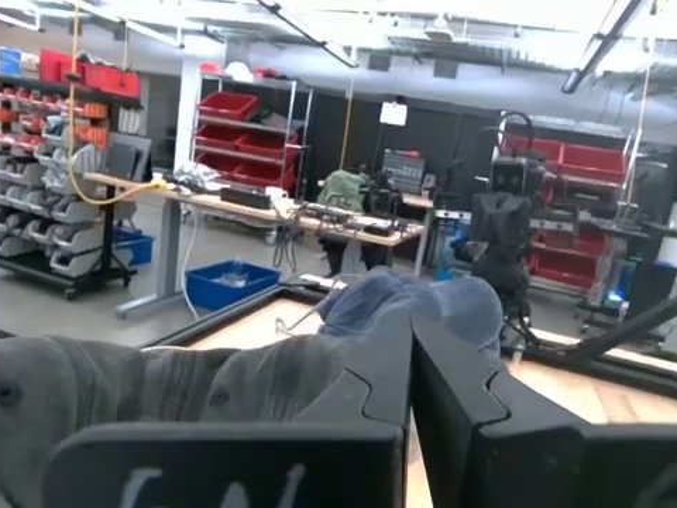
| the spot at pixel (x=68, y=100) distance to camera | 2.77 meters |
| range delta the spot at pixel (x=636, y=302) minus the spot at pixel (x=212, y=198) | 0.90 meters |
| distance camera to the spot at pixel (x=174, y=234) | 3.05 meters |
| the spot at pixel (x=250, y=220) depth | 2.47 meters |
